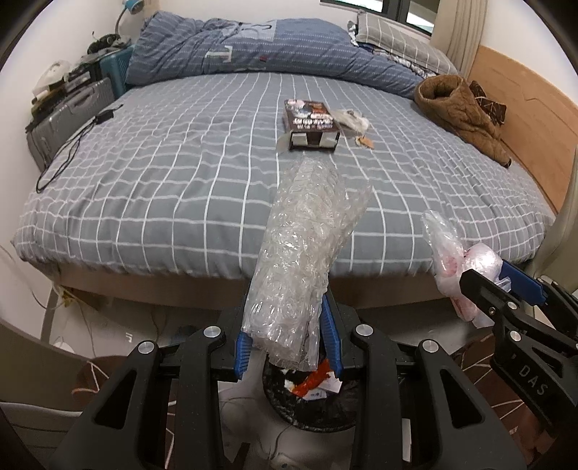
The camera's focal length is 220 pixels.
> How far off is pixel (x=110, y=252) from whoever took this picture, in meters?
0.258
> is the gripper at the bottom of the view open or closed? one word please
closed
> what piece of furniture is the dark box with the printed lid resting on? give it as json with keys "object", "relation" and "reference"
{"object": "dark box with printed lid", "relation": "on", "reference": "bed"}
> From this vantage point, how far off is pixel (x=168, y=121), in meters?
0.439
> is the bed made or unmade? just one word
made
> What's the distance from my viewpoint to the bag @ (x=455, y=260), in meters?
0.131
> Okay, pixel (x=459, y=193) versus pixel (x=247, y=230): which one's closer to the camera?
pixel (x=247, y=230)
